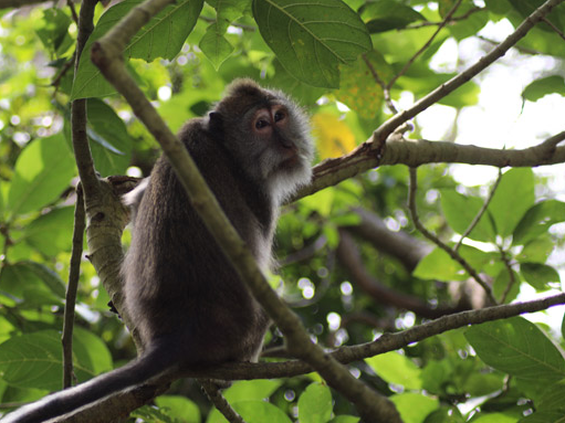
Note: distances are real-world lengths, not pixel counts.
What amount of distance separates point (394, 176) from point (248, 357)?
405cm

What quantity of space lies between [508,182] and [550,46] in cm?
69

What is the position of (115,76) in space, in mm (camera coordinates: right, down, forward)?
(-285, -230, 1103)

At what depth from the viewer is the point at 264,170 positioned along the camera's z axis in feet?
10.5

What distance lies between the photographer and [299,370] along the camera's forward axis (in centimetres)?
188

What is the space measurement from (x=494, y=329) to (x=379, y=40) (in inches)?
69.9

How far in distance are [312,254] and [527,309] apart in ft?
14.2

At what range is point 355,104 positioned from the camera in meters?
3.10

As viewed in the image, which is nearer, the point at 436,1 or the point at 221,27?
the point at 221,27

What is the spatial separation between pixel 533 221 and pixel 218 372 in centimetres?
168

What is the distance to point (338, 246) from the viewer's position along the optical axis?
20.6 ft

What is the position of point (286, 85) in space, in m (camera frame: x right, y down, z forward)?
(0.02, -0.66, 3.42)

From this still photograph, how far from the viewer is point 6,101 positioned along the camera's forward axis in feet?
19.3

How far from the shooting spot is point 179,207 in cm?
247

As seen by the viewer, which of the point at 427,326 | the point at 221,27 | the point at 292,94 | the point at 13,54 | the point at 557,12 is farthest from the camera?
the point at 13,54

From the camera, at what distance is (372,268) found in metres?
7.19

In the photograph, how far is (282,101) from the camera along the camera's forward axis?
351 centimetres

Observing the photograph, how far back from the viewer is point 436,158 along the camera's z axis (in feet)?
9.36

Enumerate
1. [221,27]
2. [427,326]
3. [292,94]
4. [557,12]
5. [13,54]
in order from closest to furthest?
1. [427,326]
2. [221,27]
3. [557,12]
4. [292,94]
5. [13,54]

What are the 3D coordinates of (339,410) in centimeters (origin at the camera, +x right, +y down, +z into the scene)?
(32, 113, 383)

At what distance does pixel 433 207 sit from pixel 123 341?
305cm

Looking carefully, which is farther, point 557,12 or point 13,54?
point 13,54

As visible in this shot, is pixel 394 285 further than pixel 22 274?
Yes
